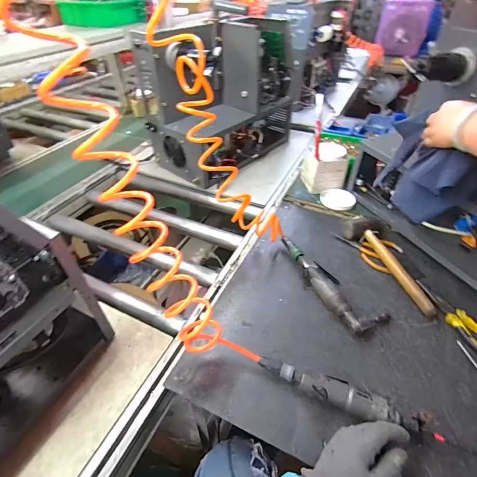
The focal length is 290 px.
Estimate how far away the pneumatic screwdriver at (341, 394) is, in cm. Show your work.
Edge pixels: (258, 362), (423, 428)
Physical size parallel to the image plane ≈ 29.5 cm
Size in the image = √((423 − 258)² + (428 − 362)²) = 178 px
Distance = focal length × physical size ÷ size in the image = 290 × 29.5 ÷ 178 = 48.1 cm
